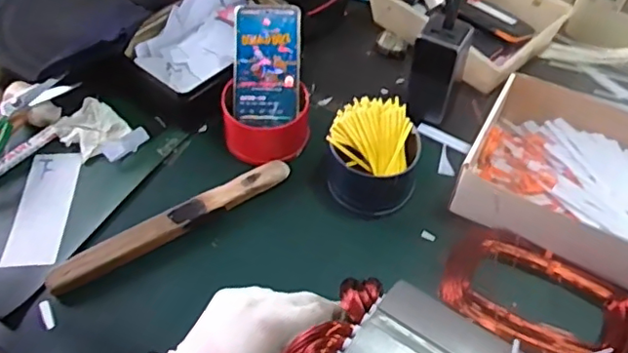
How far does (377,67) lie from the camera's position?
839 mm

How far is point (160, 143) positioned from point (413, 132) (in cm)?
31.2

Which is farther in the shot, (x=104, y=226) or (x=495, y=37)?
(x=495, y=37)

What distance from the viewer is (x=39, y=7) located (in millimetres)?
815

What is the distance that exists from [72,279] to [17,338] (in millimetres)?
74

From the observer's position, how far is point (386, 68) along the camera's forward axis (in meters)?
0.841

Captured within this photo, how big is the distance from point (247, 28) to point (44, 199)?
31.0cm

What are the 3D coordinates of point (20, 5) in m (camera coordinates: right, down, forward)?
(-0.402, -0.235, 0.797)

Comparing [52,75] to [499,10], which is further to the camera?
[499,10]

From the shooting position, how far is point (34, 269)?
60.8cm

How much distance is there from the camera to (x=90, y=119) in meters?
0.738

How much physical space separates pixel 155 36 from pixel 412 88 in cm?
35.0

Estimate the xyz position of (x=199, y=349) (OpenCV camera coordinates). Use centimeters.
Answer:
(-8.3, 12.5, 41.9)

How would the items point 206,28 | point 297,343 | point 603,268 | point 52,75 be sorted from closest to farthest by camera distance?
point 297,343 < point 603,268 < point 52,75 < point 206,28

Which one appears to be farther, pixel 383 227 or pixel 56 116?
pixel 56 116

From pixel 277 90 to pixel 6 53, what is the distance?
375 mm

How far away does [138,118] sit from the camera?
0.747 m

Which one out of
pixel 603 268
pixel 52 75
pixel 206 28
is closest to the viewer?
pixel 603 268

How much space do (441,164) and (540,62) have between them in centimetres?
25.9

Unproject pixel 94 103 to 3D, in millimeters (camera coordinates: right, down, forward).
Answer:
(-281, -93, 742)

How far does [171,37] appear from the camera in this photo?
30.83 inches

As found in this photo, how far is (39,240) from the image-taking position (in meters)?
0.630

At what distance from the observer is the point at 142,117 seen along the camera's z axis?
0.745m
